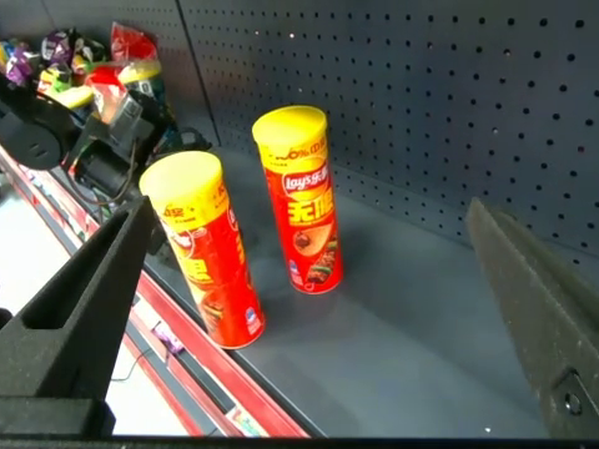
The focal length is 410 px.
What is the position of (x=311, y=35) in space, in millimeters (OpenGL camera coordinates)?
(14, 242, -529)

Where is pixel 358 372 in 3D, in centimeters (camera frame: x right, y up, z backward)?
(5.6, -14.2, -39.8)

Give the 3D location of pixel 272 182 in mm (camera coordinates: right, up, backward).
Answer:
(-26, 39, -385)

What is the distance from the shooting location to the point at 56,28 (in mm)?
1067

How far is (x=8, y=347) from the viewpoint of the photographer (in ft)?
0.244

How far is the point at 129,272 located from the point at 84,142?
41.6cm

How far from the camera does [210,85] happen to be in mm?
748

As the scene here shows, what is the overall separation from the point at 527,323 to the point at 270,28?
56.9cm

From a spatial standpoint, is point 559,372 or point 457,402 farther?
point 457,402

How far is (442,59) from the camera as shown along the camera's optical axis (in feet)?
1.394

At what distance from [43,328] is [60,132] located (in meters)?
0.467

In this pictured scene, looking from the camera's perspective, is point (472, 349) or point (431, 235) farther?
point (431, 235)

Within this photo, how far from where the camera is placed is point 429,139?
479 mm

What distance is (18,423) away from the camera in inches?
2.44

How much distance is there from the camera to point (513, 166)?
426mm

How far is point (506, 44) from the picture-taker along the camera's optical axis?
14.81 inches

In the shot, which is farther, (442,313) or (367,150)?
(367,150)

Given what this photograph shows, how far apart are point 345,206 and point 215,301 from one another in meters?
0.280

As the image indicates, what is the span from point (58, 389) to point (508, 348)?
41.3cm

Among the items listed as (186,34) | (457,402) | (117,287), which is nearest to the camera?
(117,287)

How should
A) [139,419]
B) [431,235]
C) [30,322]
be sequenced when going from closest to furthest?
1. [30,322]
2. [431,235]
3. [139,419]

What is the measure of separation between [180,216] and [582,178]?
1.168 feet

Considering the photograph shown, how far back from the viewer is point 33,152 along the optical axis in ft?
1.520
